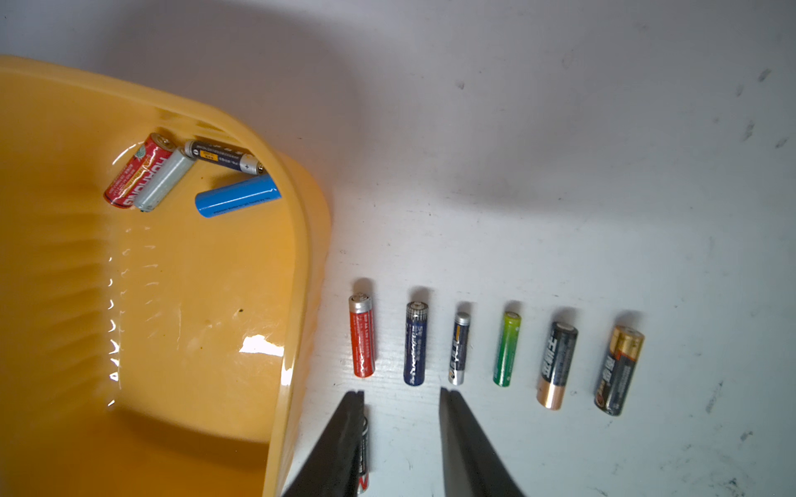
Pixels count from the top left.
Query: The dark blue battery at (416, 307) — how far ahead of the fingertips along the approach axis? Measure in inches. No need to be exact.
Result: Approx. 3 in
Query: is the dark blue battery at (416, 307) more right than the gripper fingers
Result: Yes
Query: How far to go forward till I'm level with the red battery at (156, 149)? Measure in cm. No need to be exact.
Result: Approx. 10 cm
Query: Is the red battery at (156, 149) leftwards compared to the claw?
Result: Yes
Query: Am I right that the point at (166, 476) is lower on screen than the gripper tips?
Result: Yes
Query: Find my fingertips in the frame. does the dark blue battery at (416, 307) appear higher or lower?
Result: Higher
